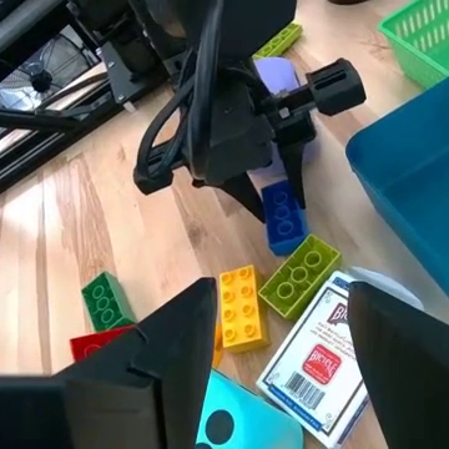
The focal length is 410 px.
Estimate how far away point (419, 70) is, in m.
0.353
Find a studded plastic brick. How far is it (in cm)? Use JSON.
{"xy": [242, 313], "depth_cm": 31.4}
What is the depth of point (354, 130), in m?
0.393
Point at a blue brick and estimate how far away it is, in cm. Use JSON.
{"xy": [287, 228], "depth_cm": 34.3}
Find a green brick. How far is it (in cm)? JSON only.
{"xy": [287, 292], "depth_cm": 31.6}
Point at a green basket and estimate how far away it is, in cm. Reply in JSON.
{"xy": [442, 33], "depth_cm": 38.9}
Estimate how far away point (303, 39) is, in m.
0.501
